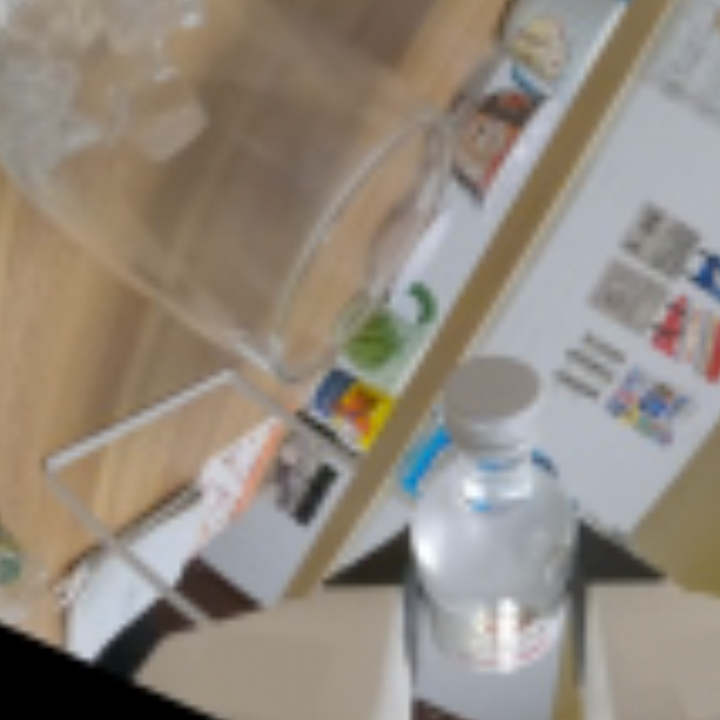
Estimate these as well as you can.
Q1. which one closer to camera, the surface at (326, 306) or the surface at (353, 386)?
A1. Pretty sure it's the surface at (326, 306).

Q2. Who's farther from the camera here, the surface at (360, 111) or the surface at (3, 131)?
A2. I'd go with the surface at (3, 131).

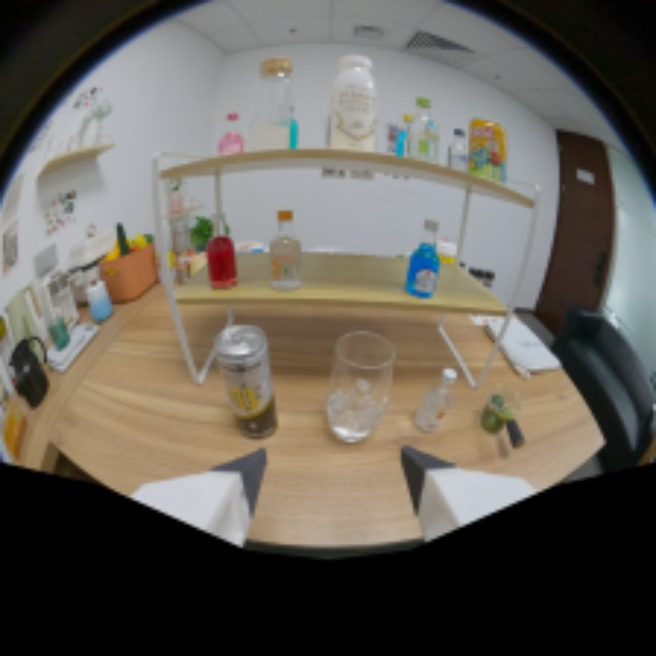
Q3. which one closer to camera, the surface at (171, 393) or the surface at (127, 434)?
A3. Pretty sure it's the surface at (127, 434).

Q4. Who's farther from the camera here, the surface at (297, 382) or the surface at (247, 323)?
A4. I'd go with the surface at (247, 323).

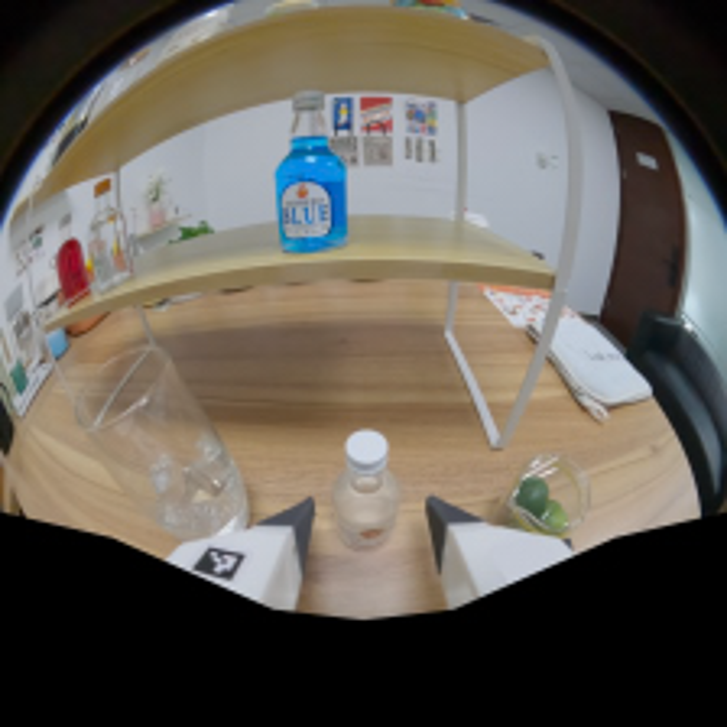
Q5. which one closer to camera, the surface at (491, 189) or the surface at (436, 472)?
A5. Pretty sure it's the surface at (436, 472).

Q6. Who's farther from the camera here, the surface at (319, 381) or the surface at (507, 193)?
A6. I'd go with the surface at (507, 193).

